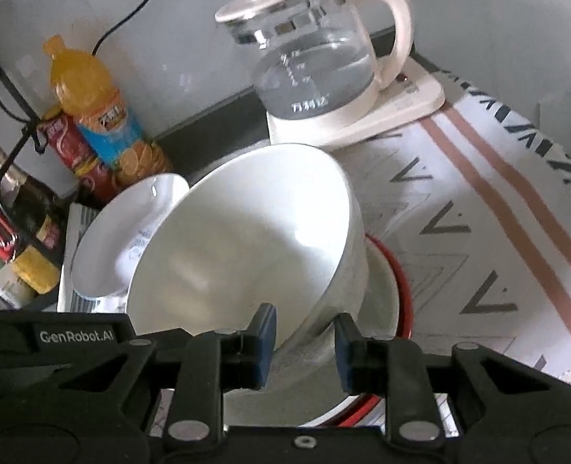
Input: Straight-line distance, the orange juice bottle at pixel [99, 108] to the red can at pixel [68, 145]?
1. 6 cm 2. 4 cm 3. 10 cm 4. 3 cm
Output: 3.
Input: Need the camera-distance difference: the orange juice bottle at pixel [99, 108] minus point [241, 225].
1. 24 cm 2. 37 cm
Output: 1.
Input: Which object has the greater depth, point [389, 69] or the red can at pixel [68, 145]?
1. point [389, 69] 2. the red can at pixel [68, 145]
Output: 2.
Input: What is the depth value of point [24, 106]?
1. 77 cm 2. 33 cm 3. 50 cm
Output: 3.
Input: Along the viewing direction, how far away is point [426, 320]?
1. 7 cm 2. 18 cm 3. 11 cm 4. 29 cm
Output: 4.
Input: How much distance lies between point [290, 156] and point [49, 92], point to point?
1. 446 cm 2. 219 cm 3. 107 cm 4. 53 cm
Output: 4.
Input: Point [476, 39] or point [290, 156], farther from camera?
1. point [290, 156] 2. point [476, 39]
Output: 2.
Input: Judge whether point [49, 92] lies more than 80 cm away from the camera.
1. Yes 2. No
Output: 2.
